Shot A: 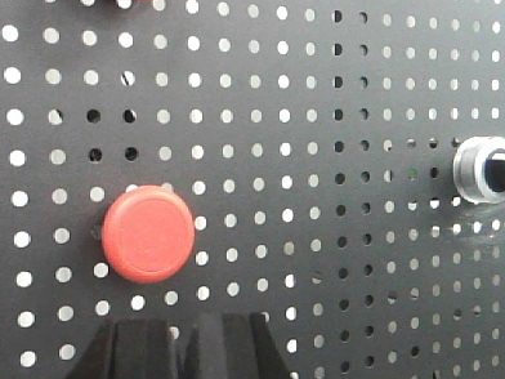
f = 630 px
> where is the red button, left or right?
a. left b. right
a. left
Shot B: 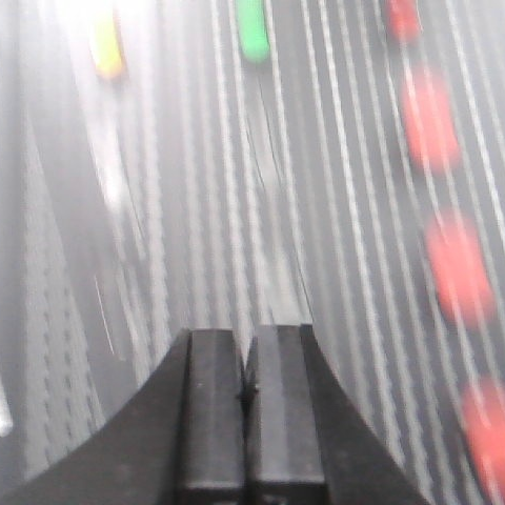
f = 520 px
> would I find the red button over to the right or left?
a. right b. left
a. right
